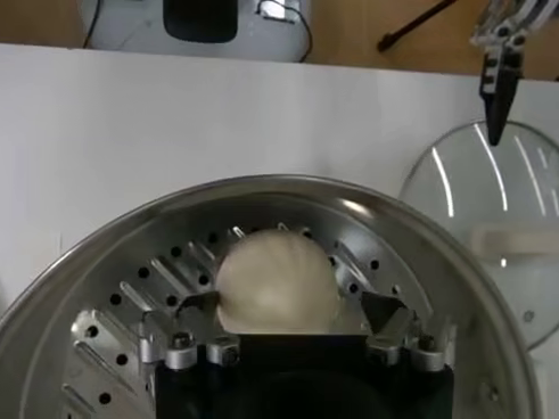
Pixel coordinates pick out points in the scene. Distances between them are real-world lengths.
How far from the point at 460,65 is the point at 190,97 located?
121.3cm

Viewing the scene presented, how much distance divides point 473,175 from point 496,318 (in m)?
0.277

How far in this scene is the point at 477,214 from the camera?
452mm

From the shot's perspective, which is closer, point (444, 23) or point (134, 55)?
point (134, 55)

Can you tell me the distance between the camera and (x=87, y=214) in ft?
1.150

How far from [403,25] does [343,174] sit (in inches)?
41.89

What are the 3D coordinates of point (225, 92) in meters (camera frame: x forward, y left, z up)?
(0.386, 0.056, 0.121)

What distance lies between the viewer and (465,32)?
1.286m

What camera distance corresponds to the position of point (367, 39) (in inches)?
47.64

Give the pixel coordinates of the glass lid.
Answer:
(543, 229)

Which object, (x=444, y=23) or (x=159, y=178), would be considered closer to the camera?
(x=159, y=178)

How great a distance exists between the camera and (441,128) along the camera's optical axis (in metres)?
0.445

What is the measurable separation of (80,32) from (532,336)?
3.907 ft

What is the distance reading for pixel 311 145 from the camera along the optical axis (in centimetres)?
40.6

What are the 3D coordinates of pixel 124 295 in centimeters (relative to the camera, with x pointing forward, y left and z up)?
(24.3, 10.2, -5.7)

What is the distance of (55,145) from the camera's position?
34.6 cm

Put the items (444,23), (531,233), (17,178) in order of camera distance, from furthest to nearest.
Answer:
1. (444,23)
2. (531,233)
3. (17,178)

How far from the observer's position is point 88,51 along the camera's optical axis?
0.356 metres
